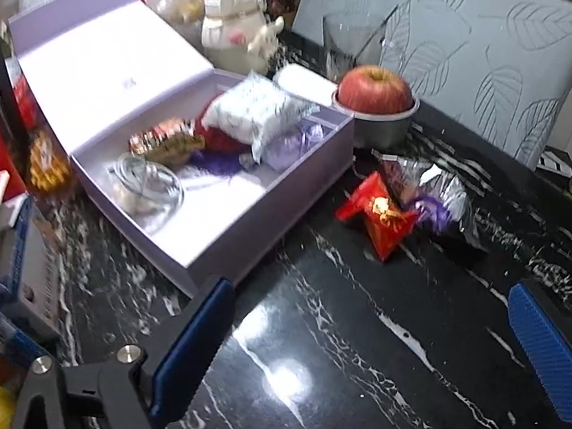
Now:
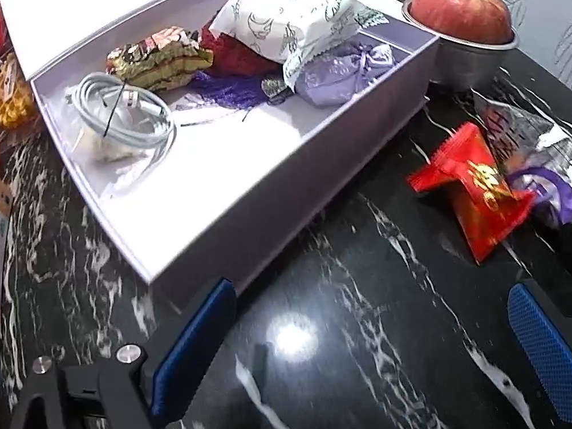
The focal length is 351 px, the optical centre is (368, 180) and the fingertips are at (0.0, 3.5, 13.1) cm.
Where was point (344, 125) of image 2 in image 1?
[289, 182]
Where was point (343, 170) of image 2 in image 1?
[295, 210]
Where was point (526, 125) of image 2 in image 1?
[410, 169]
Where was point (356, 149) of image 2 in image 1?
[303, 196]
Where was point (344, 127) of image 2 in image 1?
[289, 183]
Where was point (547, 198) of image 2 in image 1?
[429, 215]
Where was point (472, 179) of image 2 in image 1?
[371, 208]
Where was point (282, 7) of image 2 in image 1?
[248, 107]
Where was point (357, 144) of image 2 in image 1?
[303, 193]
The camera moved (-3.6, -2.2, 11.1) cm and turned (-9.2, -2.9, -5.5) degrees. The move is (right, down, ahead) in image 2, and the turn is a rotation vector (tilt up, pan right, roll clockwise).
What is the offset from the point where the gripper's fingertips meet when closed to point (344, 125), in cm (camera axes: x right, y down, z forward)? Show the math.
Same point in image 1: (289, 182)
Lens distortion: small
Corrected for the turn = (289, 182) rotated by (9.2, 2.9, 5.5) degrees = (309, 119)
Parallax in x = 309 - 344 = -35 px
Pixels from centre = 309 - 368 = -59 px
Depth = (focal length * move right - pixels from centre * move ahead) / parallax = (351 * (-3.6) - (-59) * 11.1) / (-35) = (-1263.6 - (-654.9)) / (-35) = -608.7 / (-35) = 17.4 cm
Right of the camera = (x - centre x) * depth / focal length = (344 - 368) * 17.4 / 351 = -1.2 cm
Down from the camera = (y - centre y) * depth / focal length = (125 - 180) * 17.4 / 351 = -2.7 cm
Offset = (right, down, depth) - fingertips = (-1.2, -2.7, 17.4) - (0.0, 3.5, 13.1) = (-1.2, -6.2, 4.3) cm
If I closed now, would that point be between the fingertips? no
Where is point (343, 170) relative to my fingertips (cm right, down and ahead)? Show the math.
Same point in image 1: (295, 210)
Lens distortion: too large to triangulate
Depth by eye ≈ 19.4 cm
Right of the camera = (x - centre x) * depth / focal length = (343 - 368) * 19.4 / 351 = -1.4 cm
Down from the camera = (y - centre y) * depth / focal length = (170 - 180) * 19.4 / 351 = -0.6 cm
Offset = (right, down, depth) - fingertips = (-1.4, -0.6, 19.4) - (0.0, 3.5, 13.1) = (-1.4, -4.1, 6.3) cm
If I closed now, would that point be between the fingertips? no
